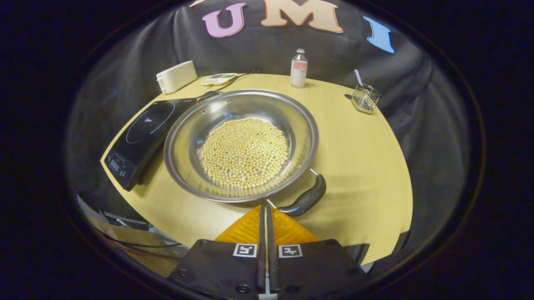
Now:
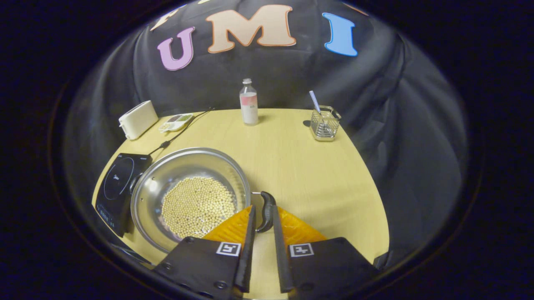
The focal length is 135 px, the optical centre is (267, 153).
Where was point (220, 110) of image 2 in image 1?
[264, 74]
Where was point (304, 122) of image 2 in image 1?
[345, 95]
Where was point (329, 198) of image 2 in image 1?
[369, 157]
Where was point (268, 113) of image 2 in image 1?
[312, 82]
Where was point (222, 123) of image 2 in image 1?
[268, 85]
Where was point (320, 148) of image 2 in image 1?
[360, 118]
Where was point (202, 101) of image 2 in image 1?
[247, 65]
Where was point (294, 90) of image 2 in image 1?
[338, 68]
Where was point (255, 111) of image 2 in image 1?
[304, 76]
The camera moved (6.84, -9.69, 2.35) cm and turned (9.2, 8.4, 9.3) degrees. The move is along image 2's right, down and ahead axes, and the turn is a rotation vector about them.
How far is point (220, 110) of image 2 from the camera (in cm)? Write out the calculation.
Same point in image 1: (264, 74)
Lens distortion: too large to triangulate
Depth: about 63.2 cm
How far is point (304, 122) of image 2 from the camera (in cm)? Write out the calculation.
Same point in image 1: (345, 95)
Lens distortion: too large to triangulate
Depth: about 51.6 cm
